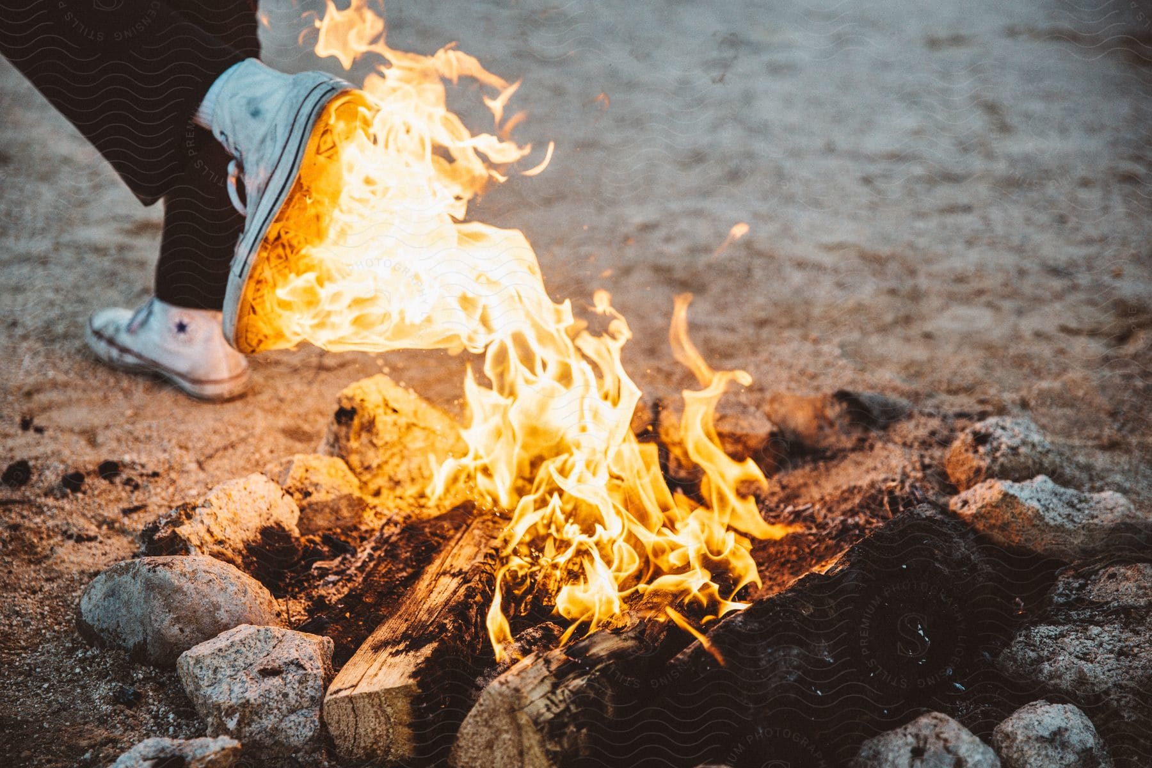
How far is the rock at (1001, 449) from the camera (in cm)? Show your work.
Edge pixels: (944, 460), (1049, 442)
Actual size ≈ 9.8 cm
Size in pixels = √((1049 - 944)² + (460 - 442)²) = 107 px
Focal length ≈ 2170 px
Distance from the camera = focal length · actual size / size in pixels = 2170 · 9.8 / 107 = 198.7 cm
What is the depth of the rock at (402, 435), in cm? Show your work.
Edge pixels: (338, 395), (431, 478)
Actual size ≈ 11.5 cm
Size in pixels = √((431 - 338)² + (478 - 395)²) = 125 px
Distance from the camera = focal length · actual size / size in pixels = 2170 · 11.5 / 125 = 199.6 cm
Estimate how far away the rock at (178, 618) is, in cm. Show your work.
Edge pixels: (77, 620), (279, 620)
Actual size ≈ 16.3 cm
Size in pixels = 279 - 77 = 202 px
Distance from the camera = focal length · actual size / size in pixels = 2170 · 16.3 / 202 = 175.1 cm
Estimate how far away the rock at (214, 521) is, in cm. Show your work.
Edge pixels: (148, 526), (297, 560)
Actual size ≈ 13.1 cm
Size in pixels = √((297 - 148)² + (560 - 526)²) = 153 px
Distance from the camera = focal length · actual size / size in pixels = 2170 · 13.1 / 153 = 185.8 cm
